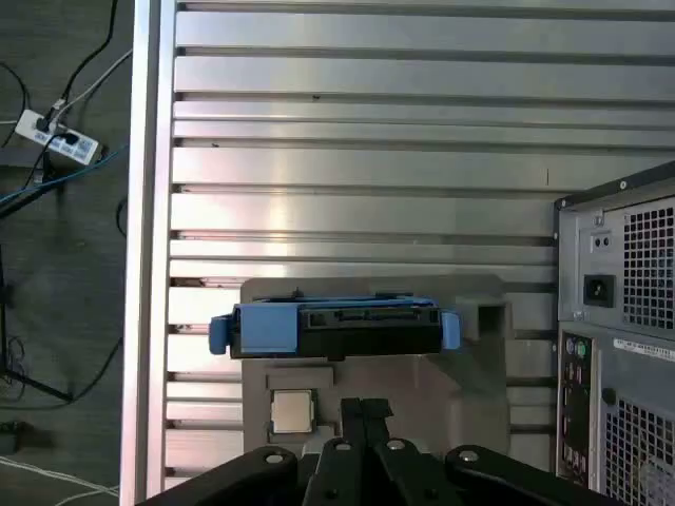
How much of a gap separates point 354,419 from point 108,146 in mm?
1314

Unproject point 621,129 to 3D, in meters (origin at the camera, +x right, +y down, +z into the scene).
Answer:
(0.254, -0.114, 0.366)

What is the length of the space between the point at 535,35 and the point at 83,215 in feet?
4.030

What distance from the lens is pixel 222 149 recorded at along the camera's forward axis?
361mm

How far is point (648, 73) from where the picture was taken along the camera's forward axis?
366 mm

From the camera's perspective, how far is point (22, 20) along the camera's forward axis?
1.231 metres

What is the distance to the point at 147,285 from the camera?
35.8 centimetres

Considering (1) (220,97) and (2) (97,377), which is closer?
(1) (220,97)

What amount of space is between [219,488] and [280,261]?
26.7cm

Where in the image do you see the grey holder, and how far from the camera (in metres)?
(474,364), 0.346 metres

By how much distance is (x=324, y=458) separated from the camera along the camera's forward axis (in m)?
0.107

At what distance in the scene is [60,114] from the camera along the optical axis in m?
1.195

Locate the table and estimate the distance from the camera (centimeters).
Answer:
[369,125], 36.2 centimeters

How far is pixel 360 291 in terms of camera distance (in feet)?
1.149

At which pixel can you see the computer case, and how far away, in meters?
[623,349], 0.279 meters

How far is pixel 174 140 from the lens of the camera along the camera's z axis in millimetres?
362

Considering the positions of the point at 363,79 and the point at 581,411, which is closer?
the point at 581,411

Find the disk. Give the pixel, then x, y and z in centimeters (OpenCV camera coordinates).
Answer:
[339,327], at (0.2, 3.3, 20.0)

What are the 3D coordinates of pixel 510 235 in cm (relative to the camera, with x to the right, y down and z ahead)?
(15.2, -1.9, 36.0)

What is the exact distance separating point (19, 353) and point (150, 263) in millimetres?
1137

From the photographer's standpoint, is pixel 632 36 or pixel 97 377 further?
pixel 97 377
